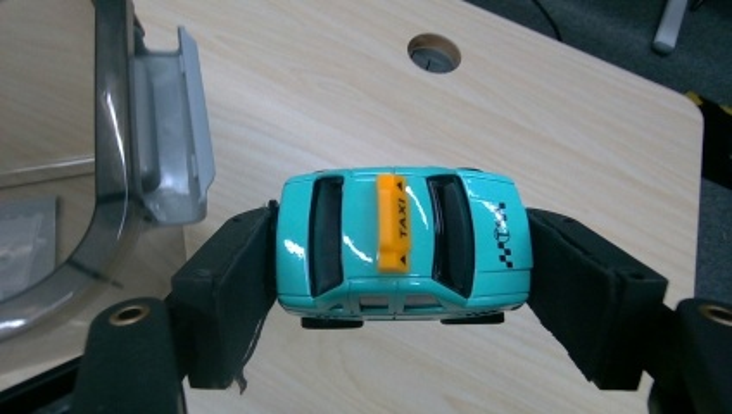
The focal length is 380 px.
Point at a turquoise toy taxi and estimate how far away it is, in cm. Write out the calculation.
Pixel: (401, 240)
Endpoints: (277, 250), (529, 242)
Span in the image = sqrt((529 - 277)^2 + (250 - 242)^2) = 252 px
Actual span: about 5.7 cm
Distance from the camera = focal length * actual span / span in the image = 380 * 5.7 / 252 = 8.6 cm
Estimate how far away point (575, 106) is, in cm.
33.6
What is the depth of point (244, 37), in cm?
32.0
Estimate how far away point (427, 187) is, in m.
0.086
